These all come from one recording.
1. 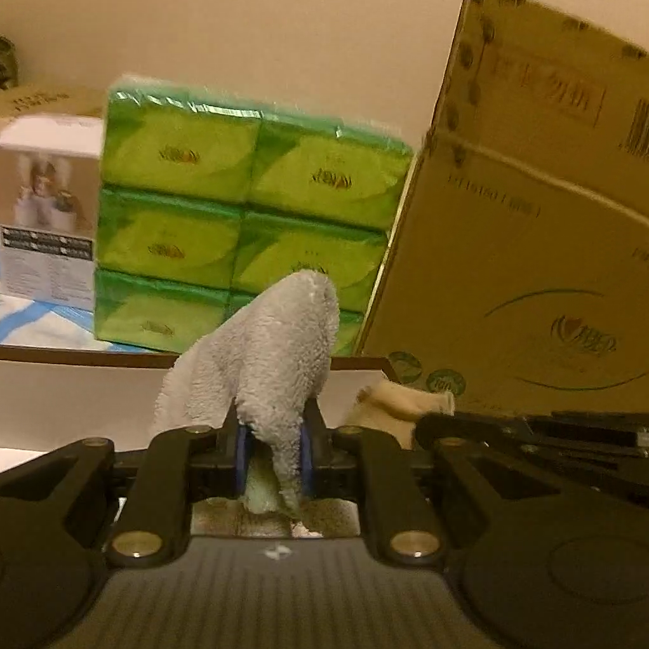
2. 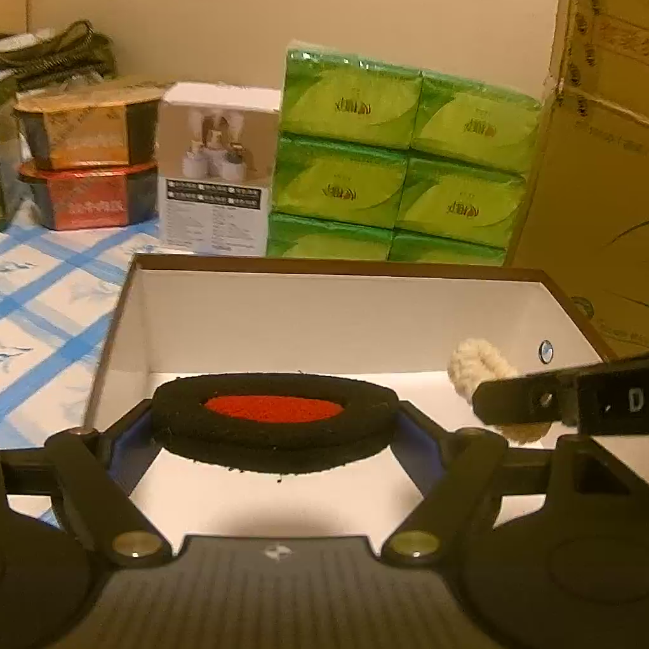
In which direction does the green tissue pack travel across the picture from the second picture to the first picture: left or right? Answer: left
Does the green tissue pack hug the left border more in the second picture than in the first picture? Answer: no
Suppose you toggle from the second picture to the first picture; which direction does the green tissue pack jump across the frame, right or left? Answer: left
